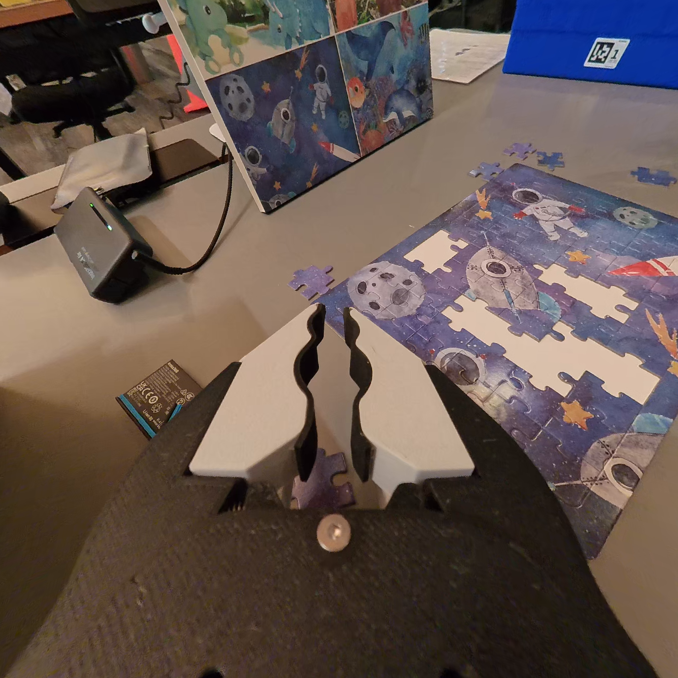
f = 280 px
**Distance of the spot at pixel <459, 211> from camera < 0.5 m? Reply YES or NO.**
YES

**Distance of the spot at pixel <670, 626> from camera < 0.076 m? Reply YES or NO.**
NO

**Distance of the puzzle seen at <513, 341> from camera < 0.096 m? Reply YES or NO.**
NO

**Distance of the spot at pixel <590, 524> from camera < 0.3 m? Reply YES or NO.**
YES

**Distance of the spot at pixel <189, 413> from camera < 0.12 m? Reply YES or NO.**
YES

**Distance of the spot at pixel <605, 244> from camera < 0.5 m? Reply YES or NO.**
YES

